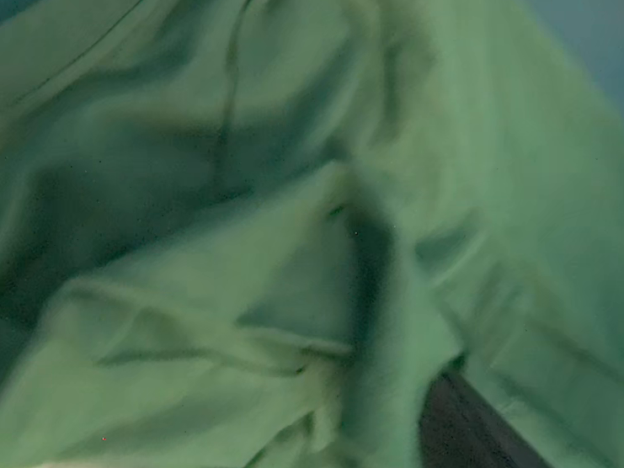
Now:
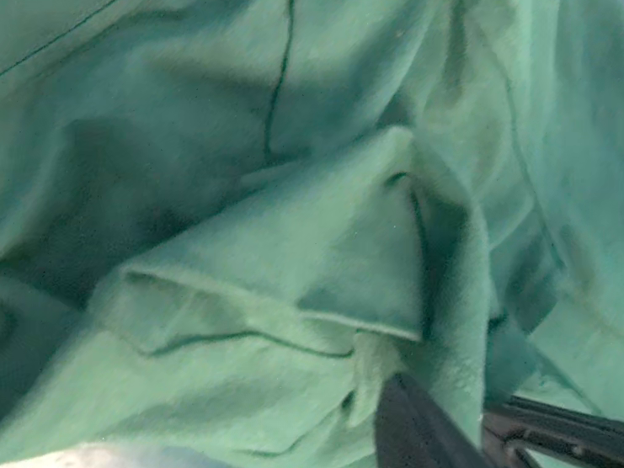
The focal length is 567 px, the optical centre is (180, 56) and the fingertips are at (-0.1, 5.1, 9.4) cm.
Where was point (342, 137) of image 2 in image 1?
[282, 174]
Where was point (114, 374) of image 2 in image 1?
[67, 383]
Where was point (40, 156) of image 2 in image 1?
[7, 200]
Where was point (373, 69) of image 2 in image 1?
[310, 112]
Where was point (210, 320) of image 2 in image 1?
[159, 338]
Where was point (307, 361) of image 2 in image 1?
[256, 379]
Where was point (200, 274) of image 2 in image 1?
[139, 290]
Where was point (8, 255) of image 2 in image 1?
out of view
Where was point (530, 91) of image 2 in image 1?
[466, 126]
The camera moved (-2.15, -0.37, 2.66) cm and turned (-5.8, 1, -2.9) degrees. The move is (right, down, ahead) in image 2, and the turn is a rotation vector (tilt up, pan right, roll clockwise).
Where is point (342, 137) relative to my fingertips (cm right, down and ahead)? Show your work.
In image 1: (282, 174)
Lens distortion: small
Corrected for the turn = (282, 174) rotated by (5.8, -1, 2.9) degrees = (266, 120)
Disparity in x = 266 − 342 = -76 px
Pixels from centre = 266 − 180 = 86 px
Depth = (focal length × move right − pixels from centre × move ahead) ÷ disparity = (567 × (-2.15) − 86 × 2.66) ÷ (-76) = (-1219.05 − 228.76) ÷ (-76) = -1447.81 ÷ (-76) = 19.1 cm
Right of the camera = (x − centre x) × depth ÷ focal length = (342 − 180) × 19.1 ÷ 567 = 5.5 cm
Down from the camera = (y − centre y) × depth ÷ focal length = (137 − 56) × 19.1 ÷ 567 = 2.7 cm
Offset = (right, down, depth) − fingertips = (5.5, 2.7, 19.1) − (-0.1, 5.1, 9.4) = (5.6, -2.4, 9.7) cm
Would closing now pinch that exact spot? no
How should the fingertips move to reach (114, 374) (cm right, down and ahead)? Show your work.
In image 1: (67, 383)
Lens distortion: small
Corrected for the turn = (67, 383) rotated by (5.8, -1, 2.9) degrees = (48, 306)
Disparity in y = 306 − 374 = -68 px
Pixels from centre = 306 − 56 = 250 px
Depth = (focal length × move down − pixels from centre × move ahead) ÷ disparity = (567 × (-0.37) − 250 × 2.66) ÷ (-68) = (-209.79 − 665) ÷ (-68) = -874.79 ÷ (-68) = 12.9 cm
Right of the camera ≈ -1.5 cm
Down from the camera ≈ 6.8 cm
Offset = (right, down, depth) − fingertips = (-1.5, 6.8, 12.9) − (-0.1, 5.1, 9.4) = (-1.4, 1.7, 3.5) cm
Would closing now pinch that exact spot? no
